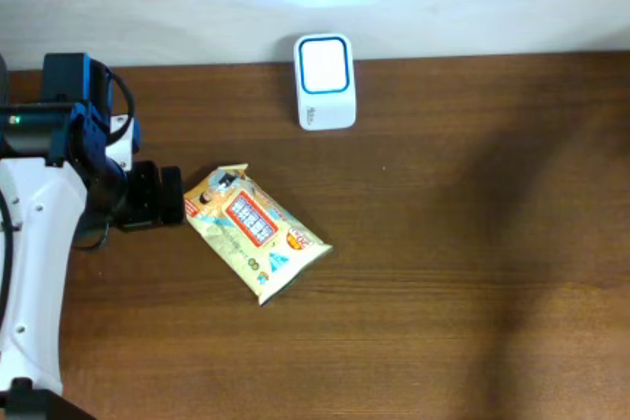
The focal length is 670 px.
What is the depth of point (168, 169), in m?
0.729
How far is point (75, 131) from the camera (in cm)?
52.7
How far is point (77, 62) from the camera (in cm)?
59.2
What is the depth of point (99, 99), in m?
0.614
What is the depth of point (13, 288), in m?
0.460
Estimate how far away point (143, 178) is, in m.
0.699
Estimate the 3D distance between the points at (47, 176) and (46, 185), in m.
0.007
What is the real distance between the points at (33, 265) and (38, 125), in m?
0.118
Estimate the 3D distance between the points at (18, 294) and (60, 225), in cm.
6.8
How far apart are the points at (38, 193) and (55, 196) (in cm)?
1.1
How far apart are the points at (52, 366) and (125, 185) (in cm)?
24.6
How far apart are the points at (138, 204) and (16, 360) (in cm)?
28.4
